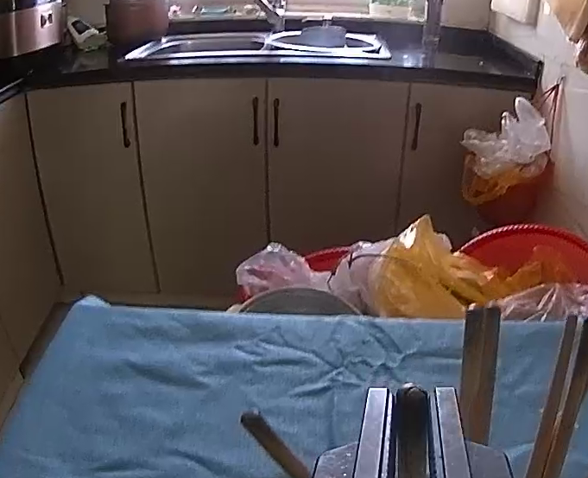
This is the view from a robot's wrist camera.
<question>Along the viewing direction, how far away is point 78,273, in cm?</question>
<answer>167.8</answer>
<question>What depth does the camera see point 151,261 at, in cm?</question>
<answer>163.1</answer>
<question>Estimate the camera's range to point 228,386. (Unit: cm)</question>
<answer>45.0</answer>
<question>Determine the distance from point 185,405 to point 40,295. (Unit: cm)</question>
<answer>133.6</answer>
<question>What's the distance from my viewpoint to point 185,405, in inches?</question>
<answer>16.9</answer>
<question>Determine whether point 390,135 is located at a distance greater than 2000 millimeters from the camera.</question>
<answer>No.</answer>
